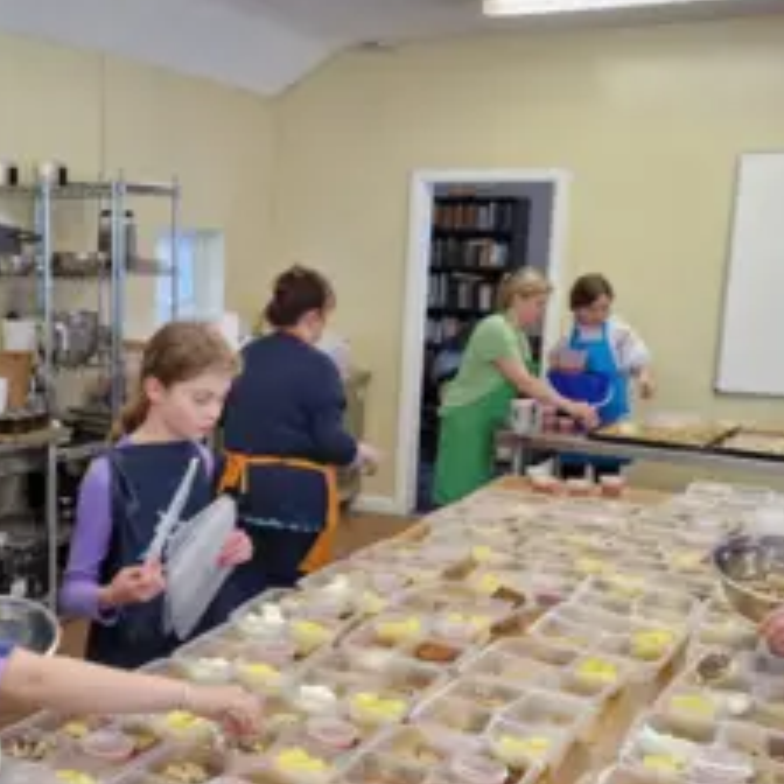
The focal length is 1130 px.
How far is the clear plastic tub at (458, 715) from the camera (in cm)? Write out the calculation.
Endpoints: (418, 708), (492, 721)
Real size ≈ 11.0 cm
Size in the image = √((492 - 418)² + (721 - 708)²) = 75 px
Depth = focal length · real size / size in the image = 1130 · 11.0 / 75 = 165.7 cm
